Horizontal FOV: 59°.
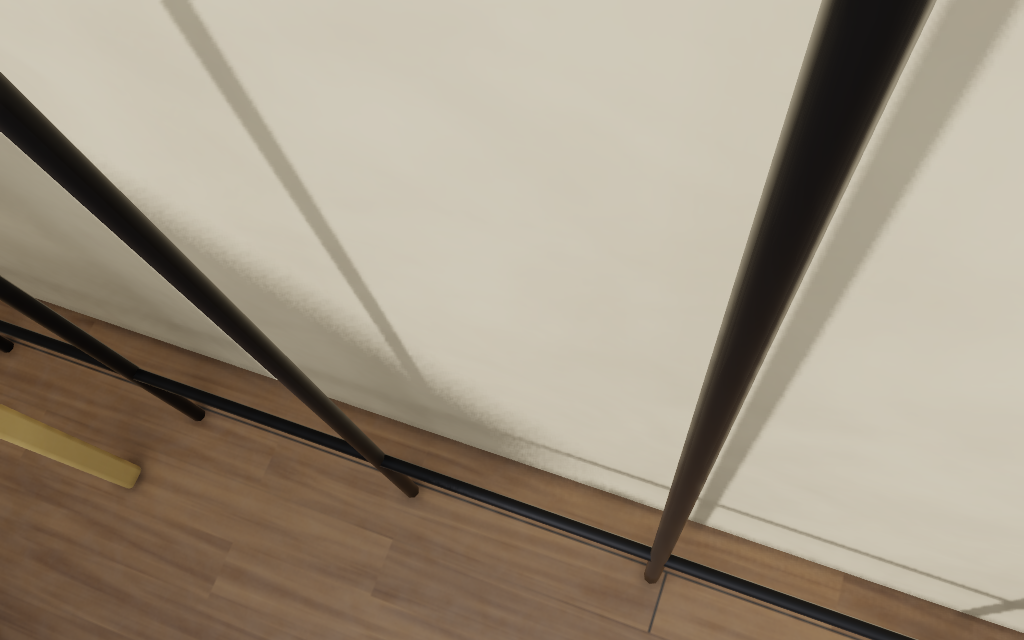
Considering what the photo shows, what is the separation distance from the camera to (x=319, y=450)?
226.4 cm

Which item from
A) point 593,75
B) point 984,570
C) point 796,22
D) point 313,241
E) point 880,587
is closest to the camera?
point 796,22

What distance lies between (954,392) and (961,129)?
1.495 feet

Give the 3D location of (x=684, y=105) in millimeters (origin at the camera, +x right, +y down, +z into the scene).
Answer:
(126, -157, 664)

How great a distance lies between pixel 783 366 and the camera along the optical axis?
3.460 ft

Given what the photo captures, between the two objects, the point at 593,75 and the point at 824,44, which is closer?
the point at 824,44

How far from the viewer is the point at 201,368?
2378 mm

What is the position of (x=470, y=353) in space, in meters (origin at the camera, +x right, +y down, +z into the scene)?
(-0.067, 0.054, 1.473)

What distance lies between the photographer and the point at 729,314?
580mm

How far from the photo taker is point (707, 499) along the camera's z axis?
1846 millimetres

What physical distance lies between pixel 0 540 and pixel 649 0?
2292 mm

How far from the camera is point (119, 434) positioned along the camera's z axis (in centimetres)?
233.4

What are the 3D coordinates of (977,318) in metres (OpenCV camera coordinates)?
(0.408, -0.001, 0.797)

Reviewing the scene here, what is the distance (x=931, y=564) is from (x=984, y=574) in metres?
0.093

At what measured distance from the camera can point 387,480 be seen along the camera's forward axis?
2.218 m

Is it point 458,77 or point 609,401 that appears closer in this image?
point 458,77

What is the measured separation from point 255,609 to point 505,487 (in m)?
0.651

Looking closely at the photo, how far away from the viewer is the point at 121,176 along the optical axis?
127.2 centimetres

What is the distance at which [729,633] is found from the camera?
201.3 cm

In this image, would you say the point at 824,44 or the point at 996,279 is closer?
the point at 824,44

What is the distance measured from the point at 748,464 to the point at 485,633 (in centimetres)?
86.7

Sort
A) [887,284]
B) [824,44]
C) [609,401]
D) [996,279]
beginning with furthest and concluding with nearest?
[609,401]
[887,284]
[996,279]
[824,44]

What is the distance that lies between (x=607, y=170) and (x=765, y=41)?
233 millimetres
